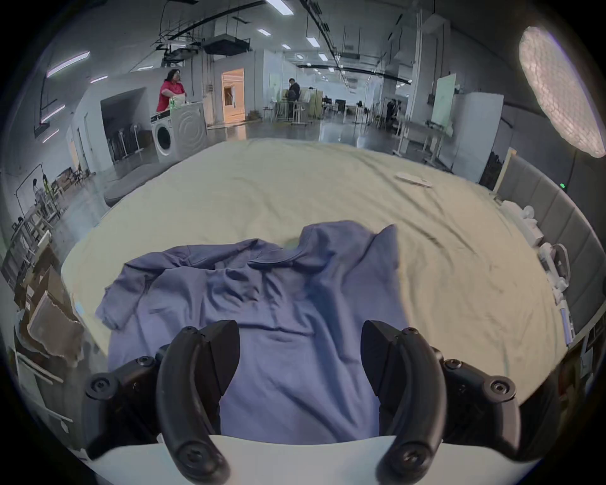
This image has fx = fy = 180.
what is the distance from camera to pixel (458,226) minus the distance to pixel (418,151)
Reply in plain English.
That's about -3177 millimeters.

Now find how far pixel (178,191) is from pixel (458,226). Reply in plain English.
roughly 822 millimeters

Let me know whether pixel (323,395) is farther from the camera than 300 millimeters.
no

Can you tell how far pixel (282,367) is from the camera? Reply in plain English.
The camera is 159 millimeters from pixel (282,367).

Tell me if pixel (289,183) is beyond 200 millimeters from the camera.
yes

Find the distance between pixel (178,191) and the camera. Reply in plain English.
449 millimeters.

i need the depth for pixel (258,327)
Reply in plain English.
Close to 193 millimeters.

